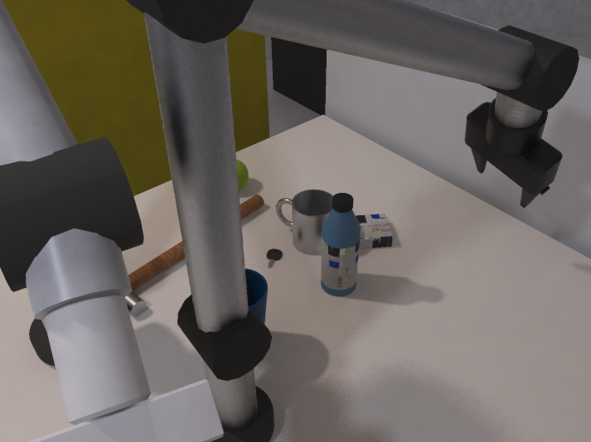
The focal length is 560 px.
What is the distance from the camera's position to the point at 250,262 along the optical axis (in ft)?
3.06

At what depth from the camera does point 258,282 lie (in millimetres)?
758

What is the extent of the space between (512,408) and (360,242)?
1.152 feet

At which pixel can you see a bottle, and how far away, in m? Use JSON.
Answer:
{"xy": [340, 247], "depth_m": 0.804}

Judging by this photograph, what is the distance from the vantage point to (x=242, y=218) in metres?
1.01

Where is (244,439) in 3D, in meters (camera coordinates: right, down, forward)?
(-0.060, 0.255, 0.650)

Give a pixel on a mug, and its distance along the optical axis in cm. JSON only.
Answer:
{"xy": [306, 223], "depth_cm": 90.3}

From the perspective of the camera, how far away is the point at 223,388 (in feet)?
1.98

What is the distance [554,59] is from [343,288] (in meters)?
0.45

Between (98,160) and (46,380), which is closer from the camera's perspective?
(98,160)

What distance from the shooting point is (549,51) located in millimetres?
551

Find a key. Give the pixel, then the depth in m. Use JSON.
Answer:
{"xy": [273, 256], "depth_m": 0.939}

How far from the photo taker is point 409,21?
17.65 inches

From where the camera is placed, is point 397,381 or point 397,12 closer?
point 397,12

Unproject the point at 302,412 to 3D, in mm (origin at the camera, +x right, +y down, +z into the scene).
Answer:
(9, 246, 715)

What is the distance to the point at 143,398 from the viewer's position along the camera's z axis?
36.3 cm

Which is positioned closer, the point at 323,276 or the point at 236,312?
the point at 236,312

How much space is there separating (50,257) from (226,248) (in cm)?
15.6

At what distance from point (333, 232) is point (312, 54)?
1.93 metres

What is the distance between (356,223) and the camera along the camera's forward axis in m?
0.80
